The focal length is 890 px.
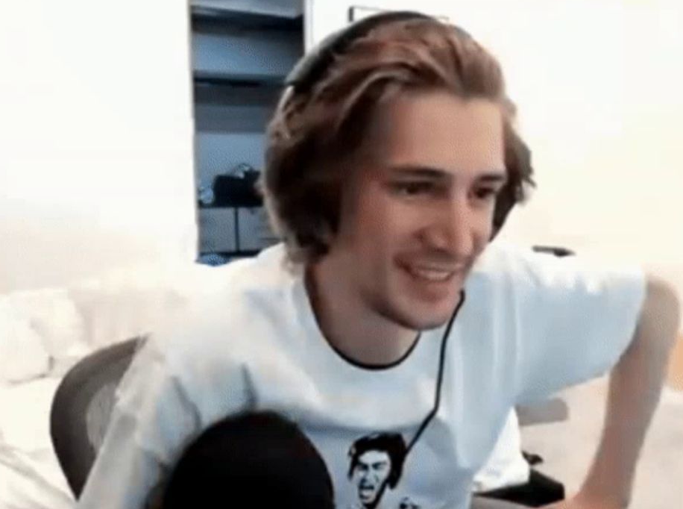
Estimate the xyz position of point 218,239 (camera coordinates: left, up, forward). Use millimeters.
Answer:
(253, 32, 1836)

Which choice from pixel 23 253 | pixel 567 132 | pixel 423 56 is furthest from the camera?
pixel 23 253

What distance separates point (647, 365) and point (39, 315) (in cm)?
119

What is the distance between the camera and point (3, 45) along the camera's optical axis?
168 cm

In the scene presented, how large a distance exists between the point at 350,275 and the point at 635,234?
0.29 m

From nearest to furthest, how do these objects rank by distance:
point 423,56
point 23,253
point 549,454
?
1. point 423,56
2. point 549,454
3. point 23,253

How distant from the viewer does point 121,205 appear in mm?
1842

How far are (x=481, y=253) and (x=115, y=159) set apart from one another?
4.42ft

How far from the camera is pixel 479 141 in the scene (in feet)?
1.80

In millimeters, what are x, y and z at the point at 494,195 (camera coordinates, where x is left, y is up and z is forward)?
(-100, 39, 580)

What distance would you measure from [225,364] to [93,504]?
0.13 metres

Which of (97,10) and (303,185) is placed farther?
(97,10)

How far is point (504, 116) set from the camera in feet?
1.87

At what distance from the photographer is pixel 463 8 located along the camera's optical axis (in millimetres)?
1340

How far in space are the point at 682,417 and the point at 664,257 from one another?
68mm

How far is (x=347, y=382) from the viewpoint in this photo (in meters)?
0.62

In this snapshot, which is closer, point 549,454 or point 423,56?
point 423,56

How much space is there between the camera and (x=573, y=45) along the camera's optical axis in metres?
0.42

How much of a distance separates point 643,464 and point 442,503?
0.26 metres

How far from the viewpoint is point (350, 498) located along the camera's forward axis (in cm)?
63

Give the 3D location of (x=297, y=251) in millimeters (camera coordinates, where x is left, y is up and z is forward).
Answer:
(31, 2, 636)

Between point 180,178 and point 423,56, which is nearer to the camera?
point 423,56

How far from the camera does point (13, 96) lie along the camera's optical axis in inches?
67.0
